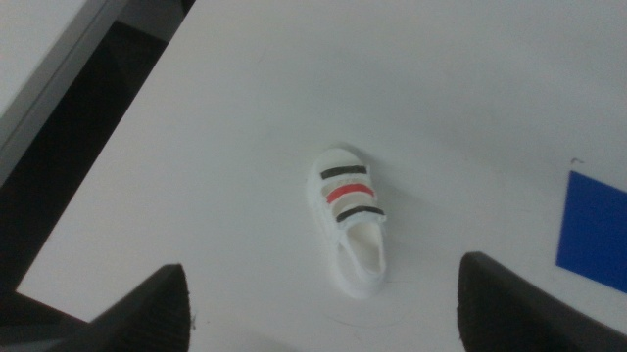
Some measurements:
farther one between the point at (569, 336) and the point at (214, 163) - the point at (214, 163)
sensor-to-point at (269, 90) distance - 0.430 metres
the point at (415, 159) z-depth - 0.429 metres
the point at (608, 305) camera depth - 0.409 metres
